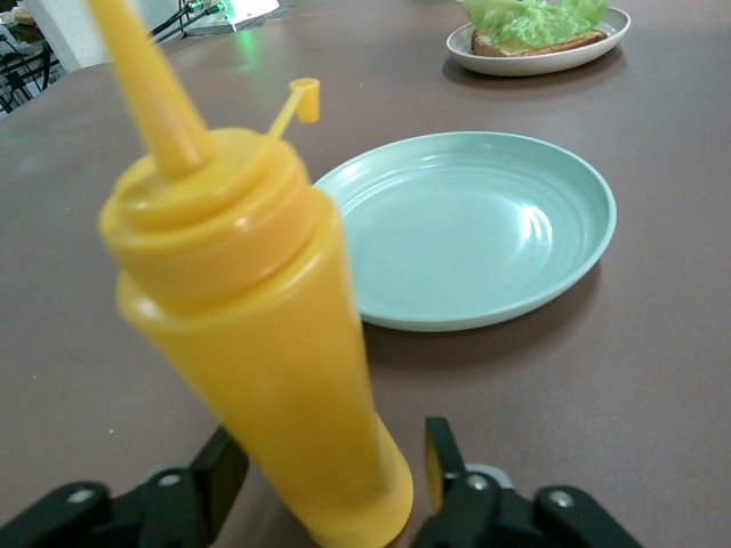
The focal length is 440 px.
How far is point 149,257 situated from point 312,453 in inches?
2.56

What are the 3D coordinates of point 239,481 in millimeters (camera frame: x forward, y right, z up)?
(147, -43, -69)

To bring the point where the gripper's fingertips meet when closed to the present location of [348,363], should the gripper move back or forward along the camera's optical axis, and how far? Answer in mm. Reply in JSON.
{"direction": "back", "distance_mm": 62}

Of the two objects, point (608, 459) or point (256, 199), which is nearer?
point (256, 199)

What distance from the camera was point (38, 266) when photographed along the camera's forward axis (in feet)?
1.185

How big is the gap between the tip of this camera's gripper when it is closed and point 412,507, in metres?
0.042

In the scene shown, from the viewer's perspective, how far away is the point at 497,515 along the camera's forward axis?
0.337 ft

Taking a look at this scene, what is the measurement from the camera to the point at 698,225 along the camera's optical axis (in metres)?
0.259

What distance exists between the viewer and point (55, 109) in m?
0.731

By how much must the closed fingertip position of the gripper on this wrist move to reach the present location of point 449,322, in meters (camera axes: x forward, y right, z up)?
(0.039, 0.048, 0.038)

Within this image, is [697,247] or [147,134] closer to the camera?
[147,134]

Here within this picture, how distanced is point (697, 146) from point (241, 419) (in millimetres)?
371

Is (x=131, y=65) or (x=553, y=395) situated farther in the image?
(x=553, y=395)

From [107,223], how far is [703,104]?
1.482 feet

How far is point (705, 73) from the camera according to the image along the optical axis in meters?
0.402

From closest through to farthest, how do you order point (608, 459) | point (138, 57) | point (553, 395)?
point (138, 57) → point (608, 459) → point (553, 395)

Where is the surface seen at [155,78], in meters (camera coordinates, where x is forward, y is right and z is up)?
(0.071, -0.034, 0.032)

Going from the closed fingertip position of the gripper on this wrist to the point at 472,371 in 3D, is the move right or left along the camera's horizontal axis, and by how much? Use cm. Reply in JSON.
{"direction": "right", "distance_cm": 6.1}

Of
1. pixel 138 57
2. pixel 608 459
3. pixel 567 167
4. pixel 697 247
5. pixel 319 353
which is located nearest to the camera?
pixel 138 57

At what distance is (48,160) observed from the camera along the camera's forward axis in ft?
1.797

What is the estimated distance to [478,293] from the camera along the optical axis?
23.9 centimetres

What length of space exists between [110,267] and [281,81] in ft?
1.290

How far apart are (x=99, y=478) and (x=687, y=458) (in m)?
0.252

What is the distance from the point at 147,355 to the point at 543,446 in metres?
0.219

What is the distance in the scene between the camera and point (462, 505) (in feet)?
0.335

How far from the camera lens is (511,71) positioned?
18.08 inches

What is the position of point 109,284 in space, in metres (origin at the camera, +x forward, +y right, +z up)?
(0.323, -0.191, -0.007)
